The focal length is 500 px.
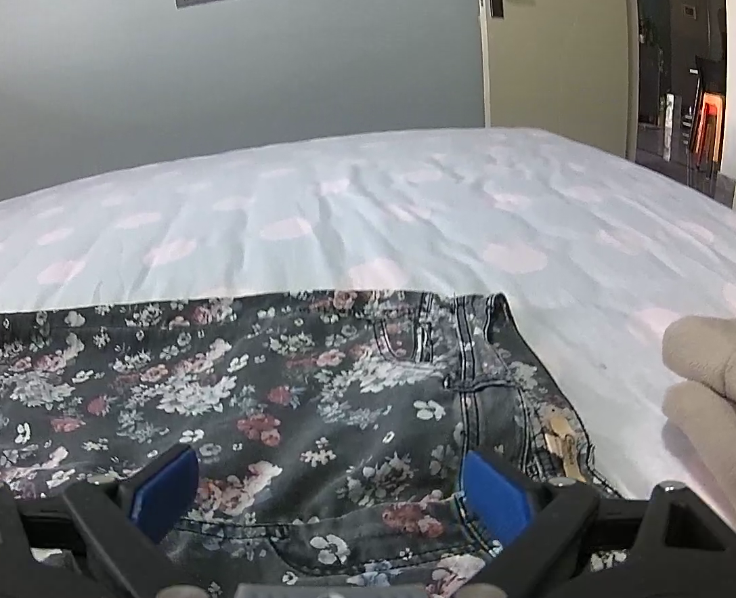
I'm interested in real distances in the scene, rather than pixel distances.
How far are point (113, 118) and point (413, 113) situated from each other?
1192mm

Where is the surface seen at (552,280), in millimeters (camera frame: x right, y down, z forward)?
(164, -18, 425)

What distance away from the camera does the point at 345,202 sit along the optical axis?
2.140 feet

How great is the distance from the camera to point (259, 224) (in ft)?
1.983

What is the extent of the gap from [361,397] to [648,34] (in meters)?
4.031

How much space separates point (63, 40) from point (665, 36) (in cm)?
391.1

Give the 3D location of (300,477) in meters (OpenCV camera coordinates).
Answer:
(-0.031, 0.084, 0.224)

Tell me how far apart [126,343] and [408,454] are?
0.812ft

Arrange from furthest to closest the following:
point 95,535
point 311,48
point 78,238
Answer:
point 311,48
point 78,238
point 95,535

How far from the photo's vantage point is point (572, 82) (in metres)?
1.851

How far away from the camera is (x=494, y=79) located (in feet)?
5.903

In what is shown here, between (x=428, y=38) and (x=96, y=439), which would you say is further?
(x=428, y=38)

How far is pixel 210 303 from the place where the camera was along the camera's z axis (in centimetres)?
37.9

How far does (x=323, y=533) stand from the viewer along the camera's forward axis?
20.1 cm

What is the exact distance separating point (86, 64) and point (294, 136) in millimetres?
909

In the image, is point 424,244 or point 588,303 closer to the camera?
point 588,303

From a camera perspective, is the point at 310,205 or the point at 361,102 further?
the point at 361,102

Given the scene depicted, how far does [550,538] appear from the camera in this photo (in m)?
0.070

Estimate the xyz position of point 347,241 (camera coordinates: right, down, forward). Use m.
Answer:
(-0.021, -0.061, 0.530)

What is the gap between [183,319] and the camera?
1.208ft

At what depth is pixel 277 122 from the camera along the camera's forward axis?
1.849 meters

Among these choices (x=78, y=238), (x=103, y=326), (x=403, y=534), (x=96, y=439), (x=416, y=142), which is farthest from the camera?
(x=416, y=142)

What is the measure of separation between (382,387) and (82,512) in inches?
8.58
